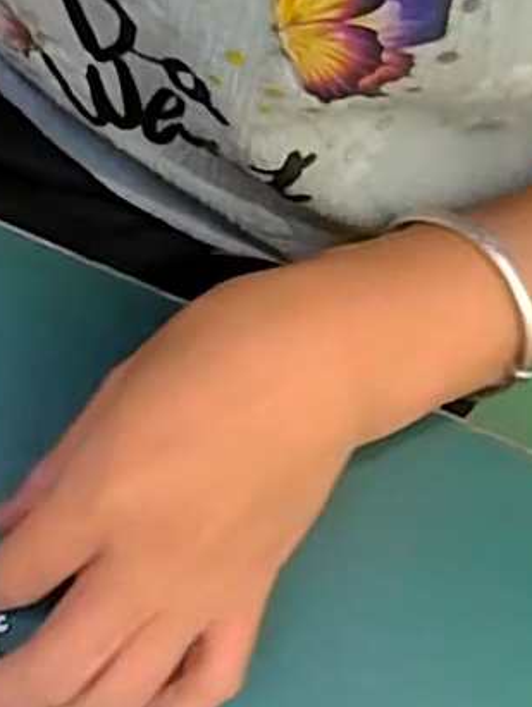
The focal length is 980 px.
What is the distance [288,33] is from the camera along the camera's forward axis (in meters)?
0.21

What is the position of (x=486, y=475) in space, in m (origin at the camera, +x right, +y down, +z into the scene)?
(0.064, 0.035, 0.290)

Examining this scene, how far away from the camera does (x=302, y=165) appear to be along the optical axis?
270 mm

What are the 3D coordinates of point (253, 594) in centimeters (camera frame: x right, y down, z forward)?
(-0.3, 6.1, 25.3)

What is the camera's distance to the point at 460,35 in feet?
0.68

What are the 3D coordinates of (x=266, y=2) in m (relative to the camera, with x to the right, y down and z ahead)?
(0.000, -0.075, 0.206)

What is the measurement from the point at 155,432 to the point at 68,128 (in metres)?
0.18

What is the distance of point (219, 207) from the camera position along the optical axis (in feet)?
1.08

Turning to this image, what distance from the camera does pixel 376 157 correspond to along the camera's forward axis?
0.943 feet

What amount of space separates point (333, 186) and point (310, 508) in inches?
3.68

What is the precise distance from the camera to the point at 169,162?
31.0 cm

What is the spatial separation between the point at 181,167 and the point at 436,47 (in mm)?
120

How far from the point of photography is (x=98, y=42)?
257 mm

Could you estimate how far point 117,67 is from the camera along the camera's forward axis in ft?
0.88

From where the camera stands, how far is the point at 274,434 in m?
0.24

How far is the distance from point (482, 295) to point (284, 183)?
0.207ft

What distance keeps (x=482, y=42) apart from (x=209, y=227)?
0.565ft

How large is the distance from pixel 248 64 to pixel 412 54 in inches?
1.48
